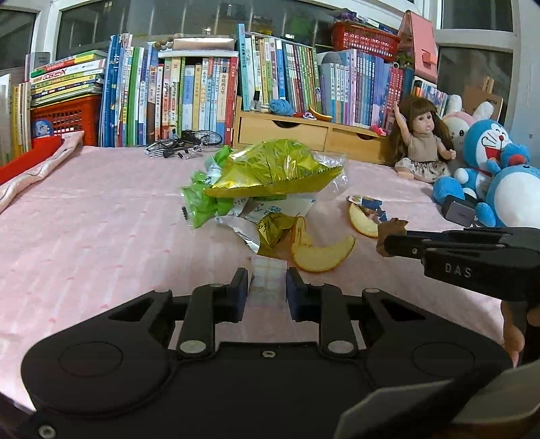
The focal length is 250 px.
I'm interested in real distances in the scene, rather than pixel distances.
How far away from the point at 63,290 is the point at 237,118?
555mm

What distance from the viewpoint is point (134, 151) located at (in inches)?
20.16

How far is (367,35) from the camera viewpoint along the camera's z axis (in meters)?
0.583

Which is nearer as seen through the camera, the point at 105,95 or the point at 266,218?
the point at 266,218

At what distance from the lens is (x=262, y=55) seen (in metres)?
0.590

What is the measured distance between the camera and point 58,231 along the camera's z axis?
228mm

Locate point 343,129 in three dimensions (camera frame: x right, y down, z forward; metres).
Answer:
(0.212, -0.238, 0.669)

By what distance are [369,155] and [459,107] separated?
370 millimetres

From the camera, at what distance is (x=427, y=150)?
23.27 inches

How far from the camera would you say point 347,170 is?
1.854 ft

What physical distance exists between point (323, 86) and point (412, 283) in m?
0.599

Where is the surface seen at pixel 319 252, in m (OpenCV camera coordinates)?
(0.052, 0.038, 0.252)

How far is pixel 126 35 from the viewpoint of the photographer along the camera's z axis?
0.431m

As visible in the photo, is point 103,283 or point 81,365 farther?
point 103,283

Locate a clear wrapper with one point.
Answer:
[267, 282]

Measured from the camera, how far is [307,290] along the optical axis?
0.329ft

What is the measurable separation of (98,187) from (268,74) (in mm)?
516

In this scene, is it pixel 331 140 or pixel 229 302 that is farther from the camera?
pixel 331 140
